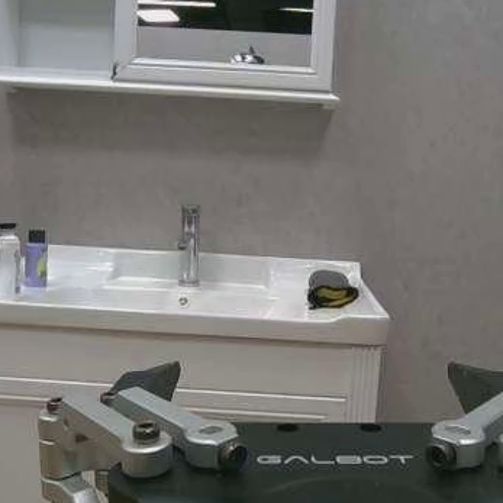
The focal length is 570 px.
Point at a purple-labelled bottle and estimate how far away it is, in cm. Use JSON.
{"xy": [36, 261], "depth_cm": 118.5}
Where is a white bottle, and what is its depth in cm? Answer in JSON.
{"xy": [7, 261], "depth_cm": 103.5}
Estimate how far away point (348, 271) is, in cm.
135.2
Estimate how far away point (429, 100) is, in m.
1.34
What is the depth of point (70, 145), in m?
1.35
